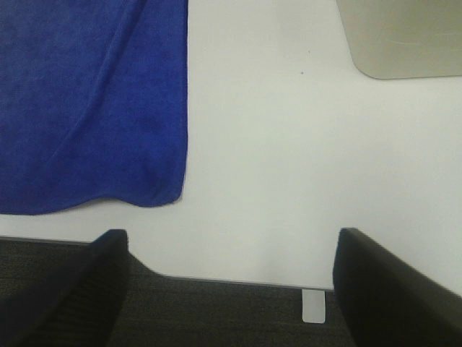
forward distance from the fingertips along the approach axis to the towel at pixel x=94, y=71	0.335 m
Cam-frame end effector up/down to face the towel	up
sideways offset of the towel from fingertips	0.153 m to the left
